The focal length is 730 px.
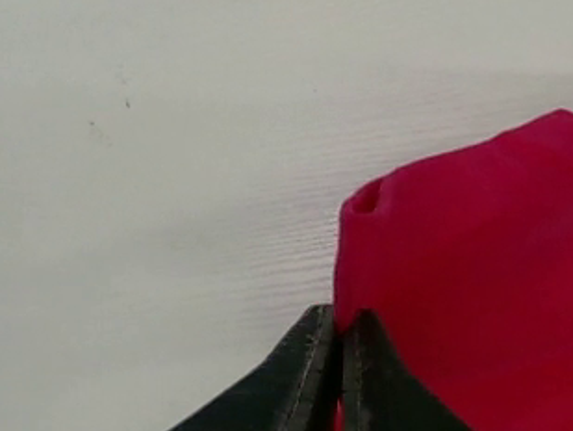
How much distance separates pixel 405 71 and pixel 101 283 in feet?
0.540

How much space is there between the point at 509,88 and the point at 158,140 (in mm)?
155

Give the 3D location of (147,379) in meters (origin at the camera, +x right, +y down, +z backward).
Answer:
(-0.061, 0.073, -0.330)

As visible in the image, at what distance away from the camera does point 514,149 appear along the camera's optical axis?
283 mm

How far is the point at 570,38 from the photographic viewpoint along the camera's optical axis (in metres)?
0.295

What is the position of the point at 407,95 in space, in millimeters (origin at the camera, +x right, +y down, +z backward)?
(52, -51, -309)

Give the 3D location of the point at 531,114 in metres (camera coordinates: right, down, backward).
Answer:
(0.103, -0.043, -0.298)

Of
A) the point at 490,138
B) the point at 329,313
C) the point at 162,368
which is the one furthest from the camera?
the point at 162,368

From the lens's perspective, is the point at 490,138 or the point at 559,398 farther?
the point at 490,138

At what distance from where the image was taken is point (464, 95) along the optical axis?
0.304 metres

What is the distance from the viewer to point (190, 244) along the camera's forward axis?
1.074 feet

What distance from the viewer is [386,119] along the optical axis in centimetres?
31.1

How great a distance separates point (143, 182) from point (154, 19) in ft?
0.239

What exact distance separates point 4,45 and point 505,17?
0.226 m

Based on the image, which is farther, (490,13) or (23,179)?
(23,179)

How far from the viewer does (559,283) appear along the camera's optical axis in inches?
9.98

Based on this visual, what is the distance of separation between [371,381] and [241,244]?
0.226 meters

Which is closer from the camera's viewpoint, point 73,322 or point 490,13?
point 490,13

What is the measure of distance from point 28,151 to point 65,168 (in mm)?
20

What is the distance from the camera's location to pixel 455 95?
305 millimetres

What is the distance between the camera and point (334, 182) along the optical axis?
31.5cm

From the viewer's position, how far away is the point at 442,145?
1.001ft

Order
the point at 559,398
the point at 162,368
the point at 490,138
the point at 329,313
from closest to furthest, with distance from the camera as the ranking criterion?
the point at 329,313
the point at 559,398
the point at 490,138
the point at 162,368
